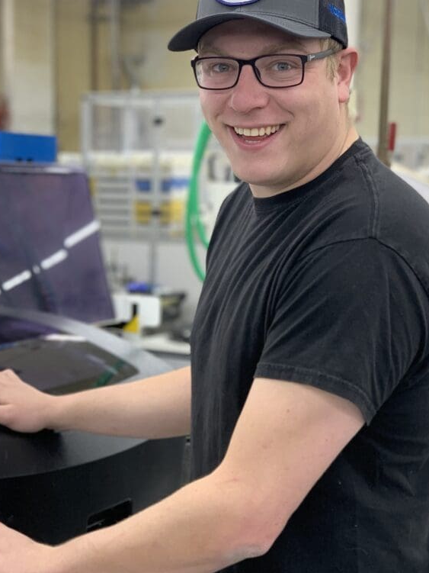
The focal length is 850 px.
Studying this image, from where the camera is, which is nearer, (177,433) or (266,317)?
(266,317)

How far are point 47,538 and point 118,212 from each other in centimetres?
272

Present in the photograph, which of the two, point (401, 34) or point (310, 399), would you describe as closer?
point (310, 399)

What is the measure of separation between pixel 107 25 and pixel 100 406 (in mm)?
9705

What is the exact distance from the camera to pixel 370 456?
0.82 m

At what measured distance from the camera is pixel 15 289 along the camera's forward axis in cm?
153

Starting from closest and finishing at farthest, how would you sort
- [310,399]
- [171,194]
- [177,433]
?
[310,399], [177,433], [171,194]

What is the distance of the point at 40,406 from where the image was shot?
41.6 inches

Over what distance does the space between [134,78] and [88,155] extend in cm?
665

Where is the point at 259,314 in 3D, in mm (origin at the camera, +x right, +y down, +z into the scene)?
(44, 27, 822)

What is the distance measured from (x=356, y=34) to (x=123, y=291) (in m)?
1.28

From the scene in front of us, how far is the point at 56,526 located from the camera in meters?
1.02

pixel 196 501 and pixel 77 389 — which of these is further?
pixel 77 389

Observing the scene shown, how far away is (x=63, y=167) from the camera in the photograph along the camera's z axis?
5.62 ft

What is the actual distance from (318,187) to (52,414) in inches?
17.8

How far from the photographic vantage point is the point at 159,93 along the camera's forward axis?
4.00 metres

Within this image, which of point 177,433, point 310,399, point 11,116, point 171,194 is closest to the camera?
point 310,399

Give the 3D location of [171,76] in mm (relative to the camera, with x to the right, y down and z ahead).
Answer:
(-501, -2418, 9896)

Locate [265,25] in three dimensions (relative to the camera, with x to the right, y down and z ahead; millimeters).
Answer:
(49, -251, 826)

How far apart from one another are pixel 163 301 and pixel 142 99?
1119mm

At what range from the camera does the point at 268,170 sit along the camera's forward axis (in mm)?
851

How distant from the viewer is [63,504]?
1.02m

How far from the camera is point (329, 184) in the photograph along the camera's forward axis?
0.84 meters
